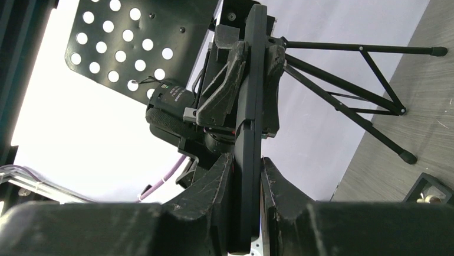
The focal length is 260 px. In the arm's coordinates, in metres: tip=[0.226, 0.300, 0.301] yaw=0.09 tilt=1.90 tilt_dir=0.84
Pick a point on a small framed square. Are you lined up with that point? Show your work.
Small framed square: pixel (429, 191)
Spot straight below the gripper: right of the image
Gap right in the image: about 0.047 m, after correcting for the viewing angle (in raw pixels, the point is left of the landing spot)
Gap up in the image: about 0.217 m
Image right, in the arm's axes = (cos(yaw), sin(yaw)) = (cos(0.09), sin(0.09)) = (0.996, 0.090)
Image up, in the arm's axes = (-sin(yaw), cos(yaw)) = (-0.090, 0.996)
Move = gap right * image right + gap up * image up = 0.047 * (0.996, 0.090) + 0.217 * (-0.090, 0.996) = (0.027, 0.220) m
New position = tip + move = (0.226, 0.300) + (0.027, 0.220) = (0.253, 0.520) m
Length of the move = sqrt(0.027^2 + 0.220^2) = 0.222 m
Lined up (within 0.02 m)? 0.222 >= 0.02, so no
